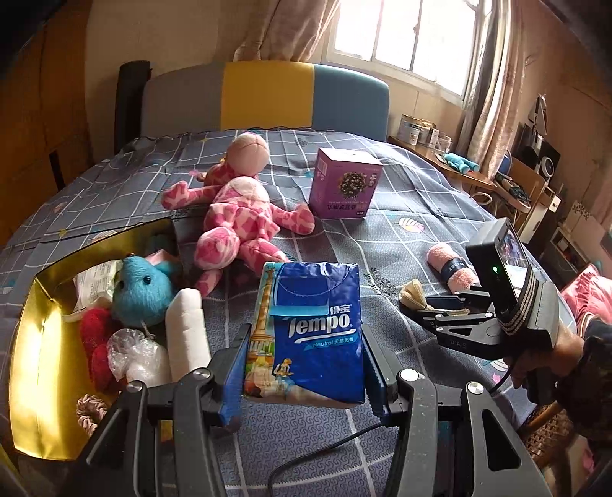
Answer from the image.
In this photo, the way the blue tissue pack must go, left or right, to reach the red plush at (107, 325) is left.
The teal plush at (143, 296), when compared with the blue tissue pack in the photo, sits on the left.
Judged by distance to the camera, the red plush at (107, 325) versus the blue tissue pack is farther.
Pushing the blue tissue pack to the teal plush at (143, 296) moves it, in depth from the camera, farther
